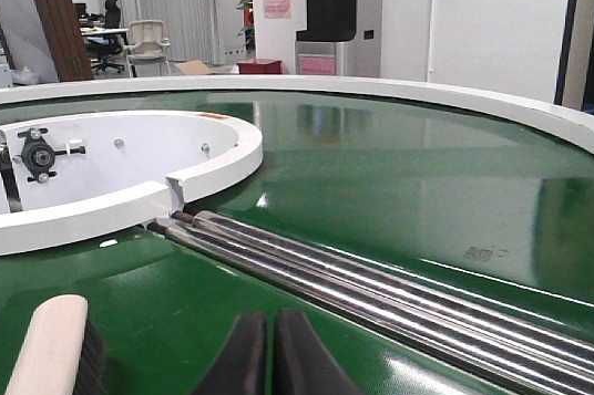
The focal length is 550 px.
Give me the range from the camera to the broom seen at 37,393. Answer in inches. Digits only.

11.4

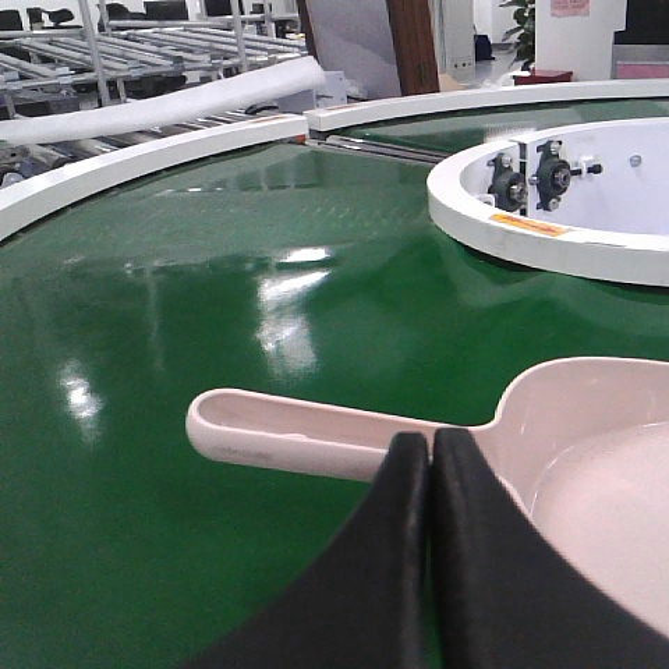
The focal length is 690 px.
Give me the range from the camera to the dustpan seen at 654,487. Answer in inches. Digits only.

13.7

